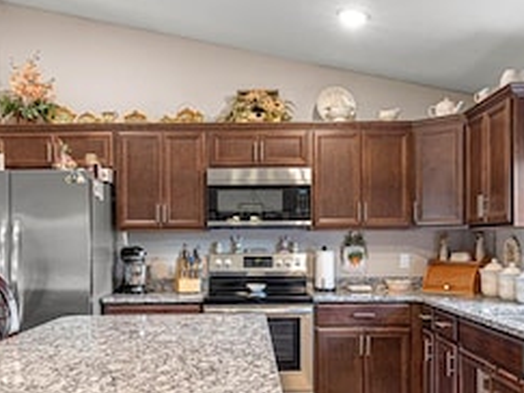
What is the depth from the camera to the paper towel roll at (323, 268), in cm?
515.6
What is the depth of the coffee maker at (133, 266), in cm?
505.9
